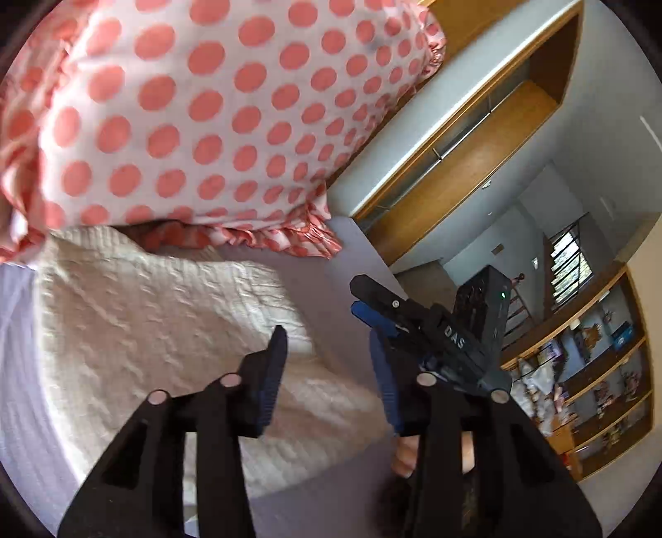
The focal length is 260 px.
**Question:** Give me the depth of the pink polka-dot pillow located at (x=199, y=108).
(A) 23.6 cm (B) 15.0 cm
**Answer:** (B) 15.0 cm

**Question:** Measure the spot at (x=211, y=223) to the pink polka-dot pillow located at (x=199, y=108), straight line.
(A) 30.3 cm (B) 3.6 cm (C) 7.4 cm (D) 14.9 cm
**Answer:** (D) 14.9 cm

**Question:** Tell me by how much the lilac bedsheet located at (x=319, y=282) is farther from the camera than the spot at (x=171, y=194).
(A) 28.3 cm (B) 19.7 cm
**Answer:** (B) 19.7 cm

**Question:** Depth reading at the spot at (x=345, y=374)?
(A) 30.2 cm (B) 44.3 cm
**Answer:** (A) 30.2 cm

